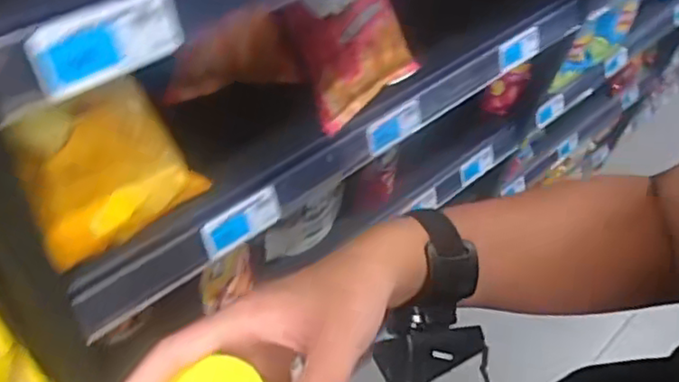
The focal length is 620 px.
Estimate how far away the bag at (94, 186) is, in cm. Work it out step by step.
Edges: (49, 257), (207, 178)
Real span ≈ 15.0 cm
Span in the image = √((207 - 49)² + (257 - 178)²) = 177 px
Depth = focal length × real span / span in the image = 620 × 15.0 / 177 = 52.5 cm
